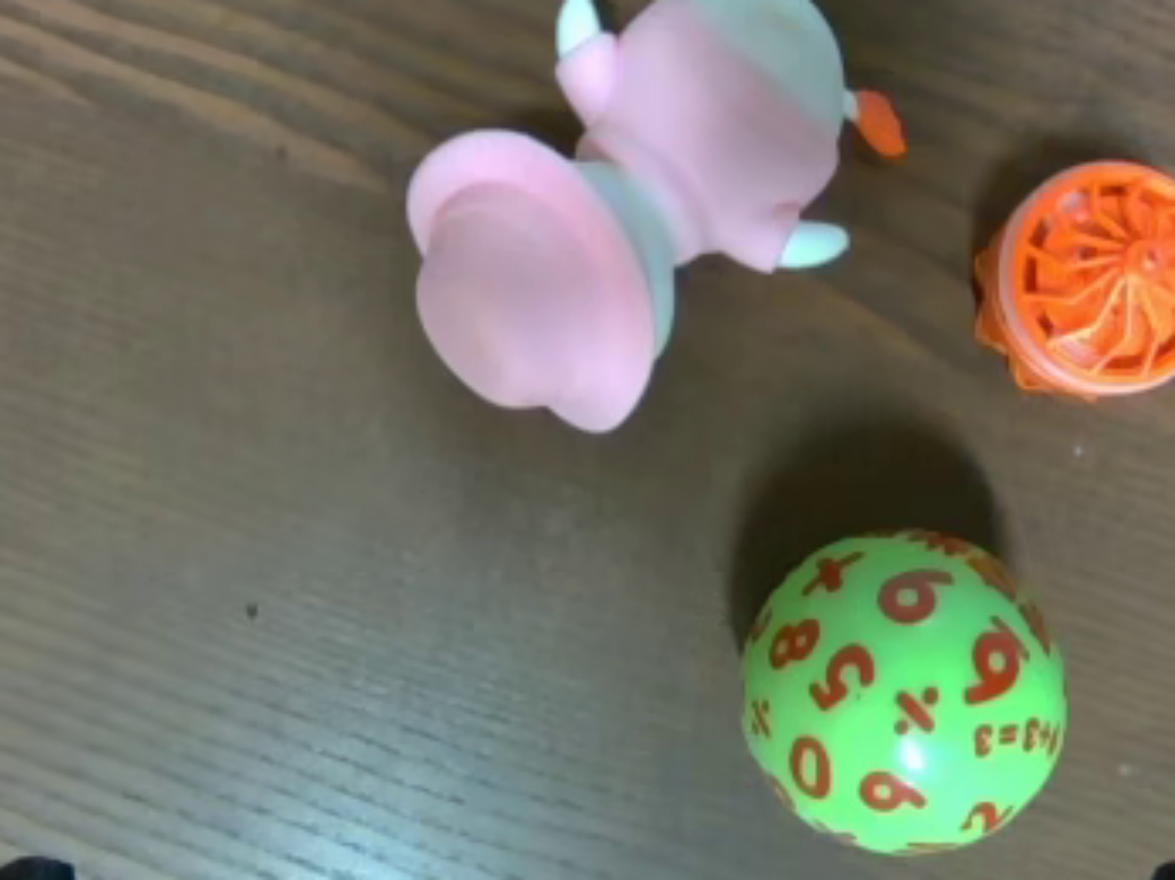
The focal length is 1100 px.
the green ball at pixel (x=902, y=665) how wide
Use m. Round it.
0.06 m
Estimate the camera's range to the green ball at pixel (x=902, y=665). Use m. Round it.
0.20 m
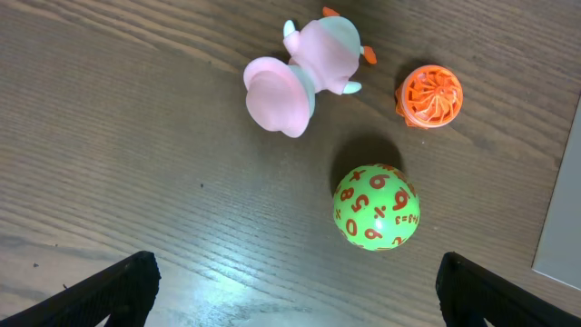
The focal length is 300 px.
Estimate the camera's range to the green ball at pixel (x=376, y=198). Use m. Round it.
0.20 m
